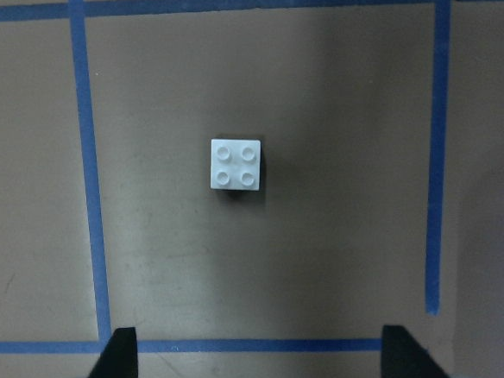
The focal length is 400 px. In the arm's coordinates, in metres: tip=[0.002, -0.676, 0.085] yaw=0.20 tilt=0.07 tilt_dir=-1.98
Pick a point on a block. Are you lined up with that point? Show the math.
Block: at (234, 156)
Going straight down, the gripper lands at: (254, 233)
Offset right in the picture ~ -0.015 m
Offset up in the picture ~ 0.059 m
Picture right, in the arm's axes = (cos(yaw), sin(yaw)) = (cos(0.20), sin(0.20)) = (0.980, 0.199)
Picture up, in the arm's axes = (-sin(yaw), cos(yaw)) = (-0.199, 0.980)
Move = offset right * picture right + offset up * picture up = -0.015 * (0.980, 0.199) + 0.059 * (-0.199, 0.980) = (-0.026, 0.055) m
Target = tip + move = (0.002, -0.676) + (-0.026, 0.055) = (-0.024, -0.621) m
Distance to move = sqrt((-0.026)**2 + 0.055**2) = 0.061 m
Lined up (within 0.02 m)? 0.061 >= 0.02, so no
